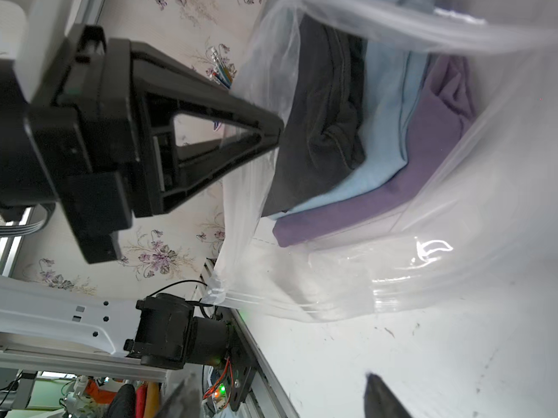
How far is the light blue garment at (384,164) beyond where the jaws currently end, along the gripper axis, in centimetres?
15.5
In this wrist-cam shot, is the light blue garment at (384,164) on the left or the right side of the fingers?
right
